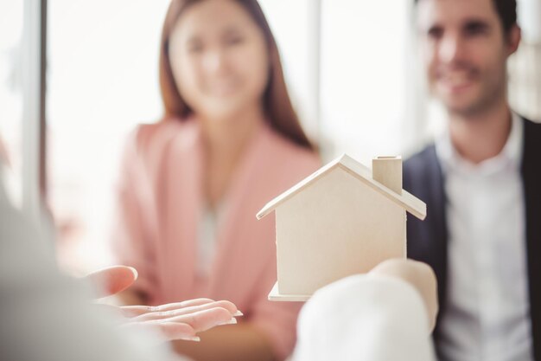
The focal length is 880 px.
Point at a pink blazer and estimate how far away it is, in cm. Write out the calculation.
Position in the image: (181, 209)
Edges: (136, 129), (295, 340)
Apparent size = sqrt((295 - 136)^2 + (340 - 129)^2) = 264 px
Physical size: about 55.3 cm
Distance from the camera = focal length * physical size / apparent size = 880 * 55.3 / 264 = 184.3 cm
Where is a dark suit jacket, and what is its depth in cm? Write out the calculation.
Position in the image: (436, 222)
Edges: (417, 154), (540, 360)
Apparent size = sqrt((540 - 417)^2 + (360 - 154)^2) = 240 px
Physical size: about 43.4 cm
Distance from the camera = focal length * physical size / apparent size = 880 * 43.4 / 240 = 159.1 cm
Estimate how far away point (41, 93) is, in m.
1.861
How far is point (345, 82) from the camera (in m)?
2.108
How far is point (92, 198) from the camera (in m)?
1.984
